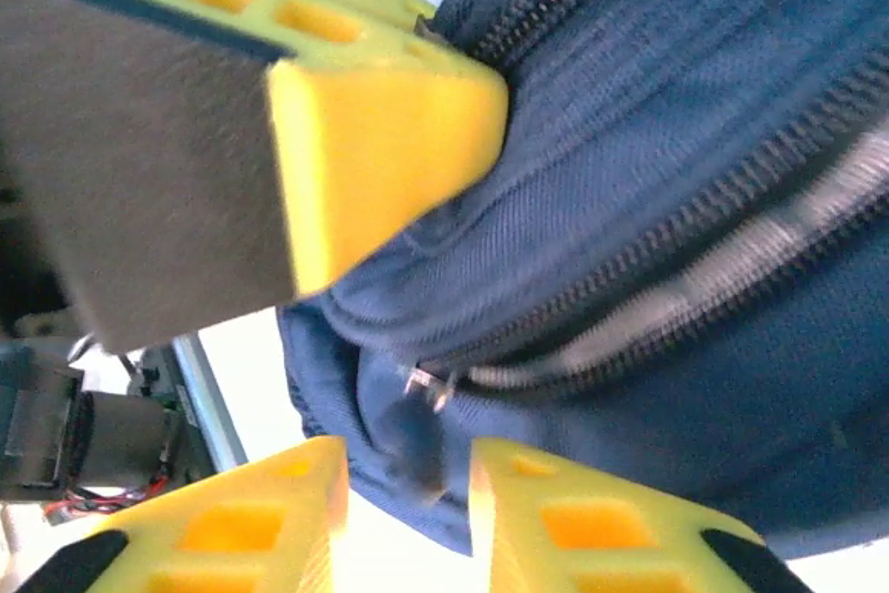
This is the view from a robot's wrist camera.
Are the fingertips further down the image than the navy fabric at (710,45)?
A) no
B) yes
B
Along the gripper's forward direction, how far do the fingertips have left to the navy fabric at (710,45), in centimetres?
1.2 centimetres
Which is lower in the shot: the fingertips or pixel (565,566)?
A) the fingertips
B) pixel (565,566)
B
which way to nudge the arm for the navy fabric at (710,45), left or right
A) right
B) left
A
